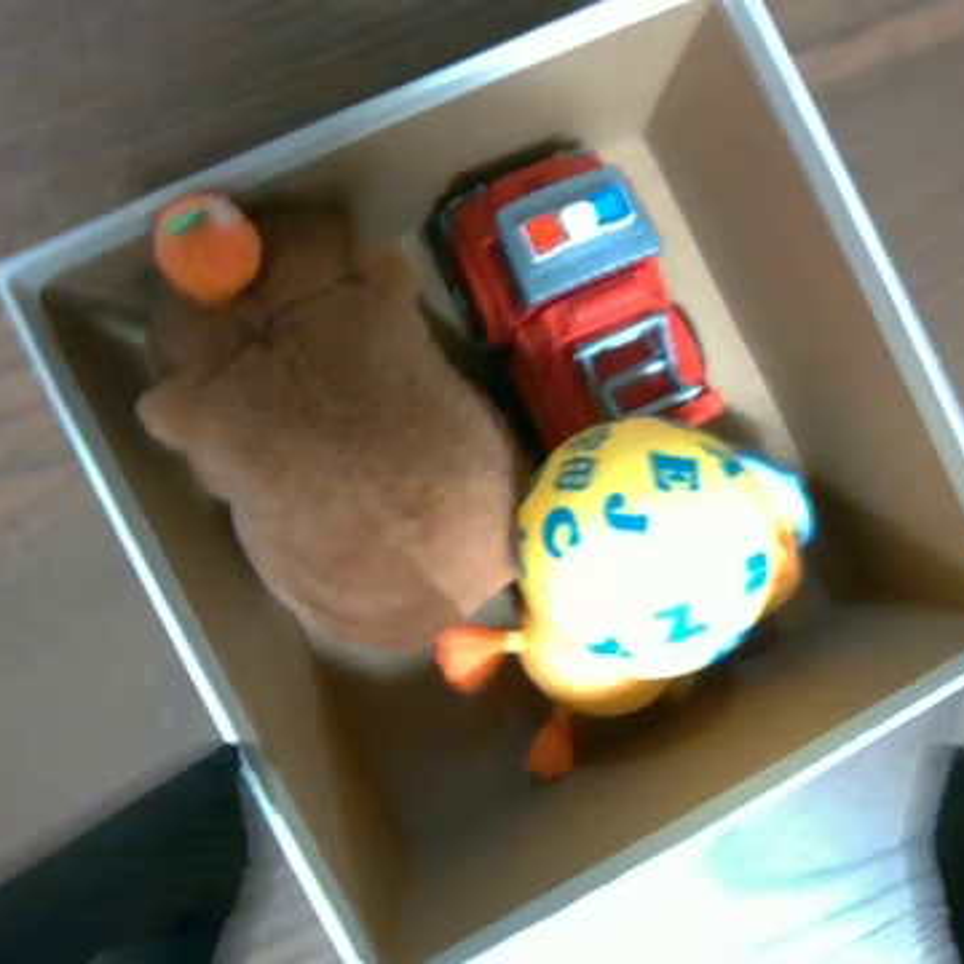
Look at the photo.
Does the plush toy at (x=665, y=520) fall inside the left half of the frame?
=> No
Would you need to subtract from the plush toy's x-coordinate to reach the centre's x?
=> Yes
